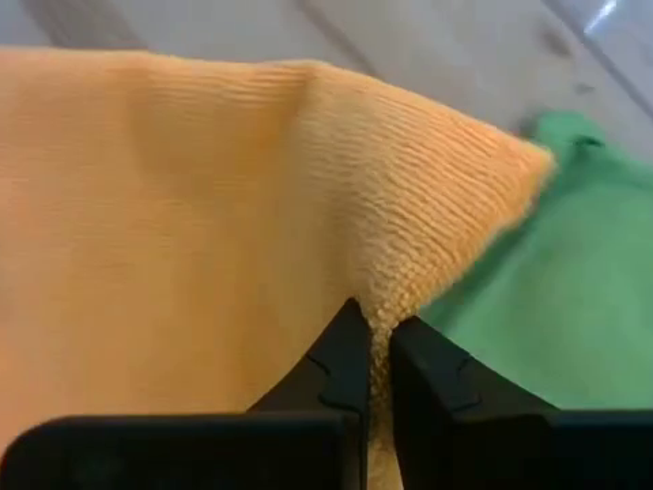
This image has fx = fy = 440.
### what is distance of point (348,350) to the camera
7.7 centimeters from the camera.

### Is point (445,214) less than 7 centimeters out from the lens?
no

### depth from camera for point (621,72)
That's 19.4 centimeters.

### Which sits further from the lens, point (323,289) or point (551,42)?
Point (551,42) is the more distant one.

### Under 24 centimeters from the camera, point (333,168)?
yes

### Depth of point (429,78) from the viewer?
Close to 18.6 centimeters.

